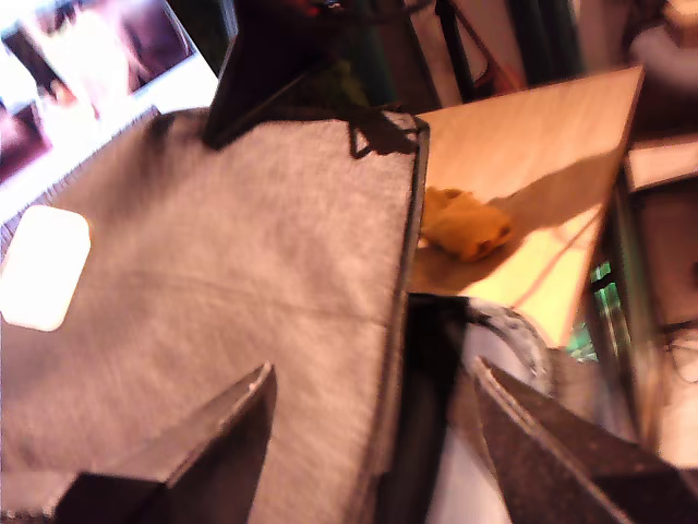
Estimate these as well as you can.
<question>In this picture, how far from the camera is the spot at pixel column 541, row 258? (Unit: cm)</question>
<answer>49.9 centimeters.</answer>
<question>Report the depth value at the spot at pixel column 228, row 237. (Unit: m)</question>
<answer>0.239 meters.</answer>
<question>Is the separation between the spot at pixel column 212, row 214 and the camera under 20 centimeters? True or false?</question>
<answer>False.</answer>
